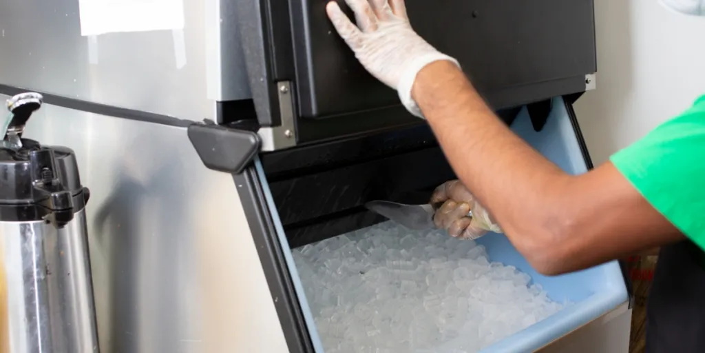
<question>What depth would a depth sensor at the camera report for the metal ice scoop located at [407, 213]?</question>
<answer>Roughly 1.61 meters.</answer>
